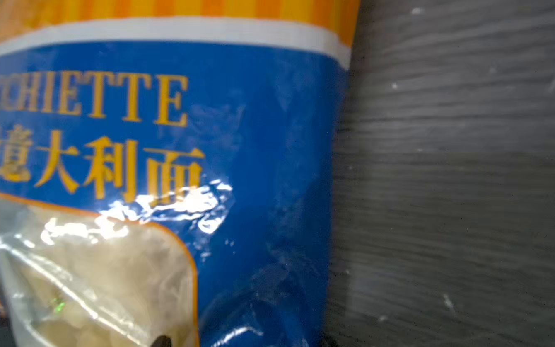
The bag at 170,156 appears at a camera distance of 2.9 inches.
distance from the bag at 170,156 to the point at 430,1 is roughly 3.2 inches
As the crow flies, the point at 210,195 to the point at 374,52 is 2.5 inches.
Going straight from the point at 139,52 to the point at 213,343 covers 3.1 inches.
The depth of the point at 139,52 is 2.9 inches.
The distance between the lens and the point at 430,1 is 3.3 inches.
